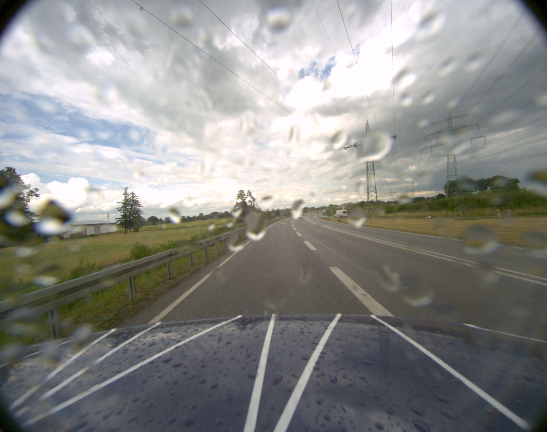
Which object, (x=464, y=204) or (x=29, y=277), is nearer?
(x=29, y=277)

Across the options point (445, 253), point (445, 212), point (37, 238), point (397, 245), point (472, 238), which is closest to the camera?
point (445, 253)

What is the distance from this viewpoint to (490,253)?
24.0 feet

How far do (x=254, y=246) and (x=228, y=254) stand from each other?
6.73 ft

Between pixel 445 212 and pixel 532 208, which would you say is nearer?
pixel 532 208

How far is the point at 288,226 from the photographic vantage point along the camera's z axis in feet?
89.9

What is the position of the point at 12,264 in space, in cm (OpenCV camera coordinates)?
(-3078, 544, 2258)

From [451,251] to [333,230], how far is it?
1169 cm

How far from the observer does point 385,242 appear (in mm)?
10635

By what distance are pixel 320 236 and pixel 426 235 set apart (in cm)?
702

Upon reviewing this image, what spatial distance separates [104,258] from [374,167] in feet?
229

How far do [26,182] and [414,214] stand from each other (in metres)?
125

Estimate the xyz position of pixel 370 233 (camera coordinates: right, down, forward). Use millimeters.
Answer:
(7692, 1241, 15428)

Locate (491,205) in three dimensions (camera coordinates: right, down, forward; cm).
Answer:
(4358, -243, 3854)

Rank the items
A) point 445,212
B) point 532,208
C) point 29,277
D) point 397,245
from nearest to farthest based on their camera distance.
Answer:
point 397,245
point 29,277
point 532,208
point 445,212

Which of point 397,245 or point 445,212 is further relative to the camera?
point 445,212

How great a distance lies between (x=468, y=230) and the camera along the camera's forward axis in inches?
589

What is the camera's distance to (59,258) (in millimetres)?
23958

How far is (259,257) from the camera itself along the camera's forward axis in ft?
26.0

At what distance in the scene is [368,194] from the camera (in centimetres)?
6465

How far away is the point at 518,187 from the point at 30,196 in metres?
160

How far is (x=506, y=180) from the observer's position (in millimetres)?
60533

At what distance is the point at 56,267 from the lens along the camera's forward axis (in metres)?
17.6
